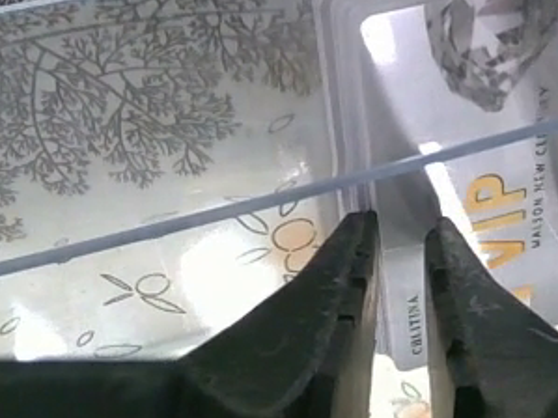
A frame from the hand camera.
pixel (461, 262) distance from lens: 117 millimetres
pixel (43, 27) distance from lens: 138 millimetres
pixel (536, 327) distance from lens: 90 millimetres
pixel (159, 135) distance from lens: 156 millimetres
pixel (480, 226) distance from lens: 148 millimetres
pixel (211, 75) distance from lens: 149 millimetres
